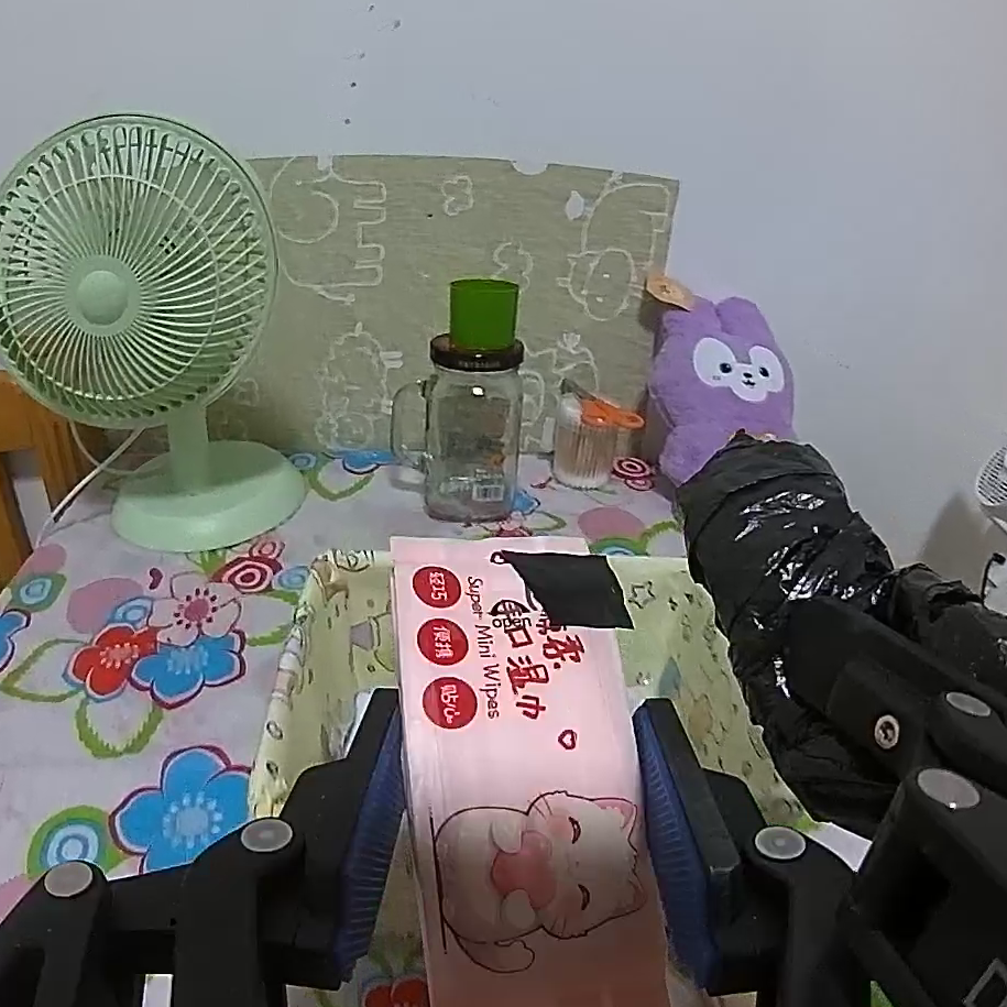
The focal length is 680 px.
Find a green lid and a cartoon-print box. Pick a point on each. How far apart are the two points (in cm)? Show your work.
Green lid: at (482, 304), depth ~ 47.0 cm
Cartoon-print box: at (524, 801), depth ~ 9.8 cm
Difference across the image ~ 21.0 cm
Depth difference = 47.0 - 9.8 = 37.2 cm
Straight-line distance = sqrt(difference across the image**2 + depth difference**2) = sqrt(21.0**2 + 37.2**2) = 42.7 cm
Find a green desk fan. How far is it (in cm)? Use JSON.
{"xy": [127, 250], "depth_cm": 32.2}
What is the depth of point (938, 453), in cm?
73.8
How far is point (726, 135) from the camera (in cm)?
53.2
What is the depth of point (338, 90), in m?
0.478
